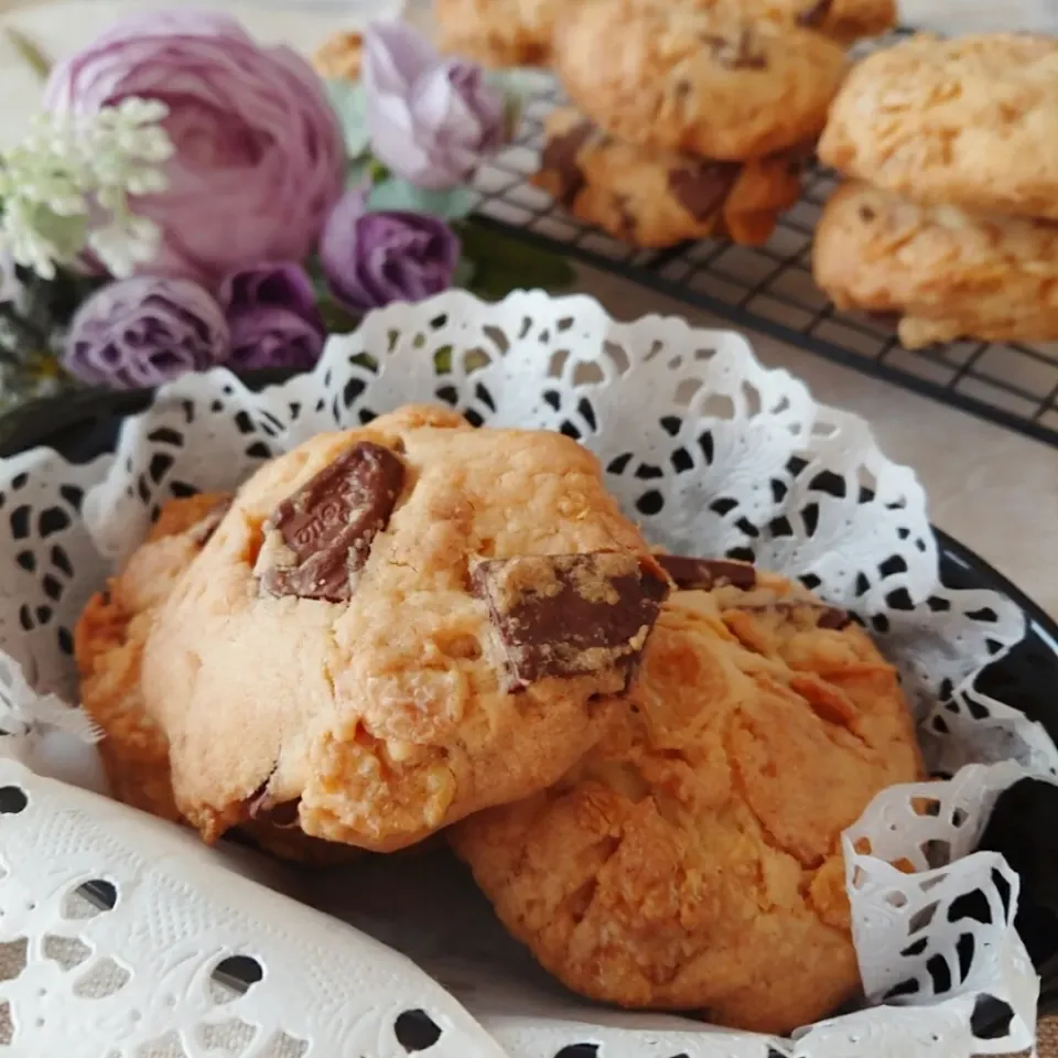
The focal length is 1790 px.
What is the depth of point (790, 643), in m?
0.30
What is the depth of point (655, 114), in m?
0.41
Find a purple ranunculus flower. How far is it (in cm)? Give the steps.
Location: (218, 137)
Edges: (119, 22), (313, 249)
Apparent size = sqrt((313 - 119)^2 + (249 - 22)^2) = 299 px
Physical size: about 6.3 cm
Distance from the camera = focal length * physical size / apparent size = 1790 * 6.3 / 299 = 37.7 cm
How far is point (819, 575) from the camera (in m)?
0.32
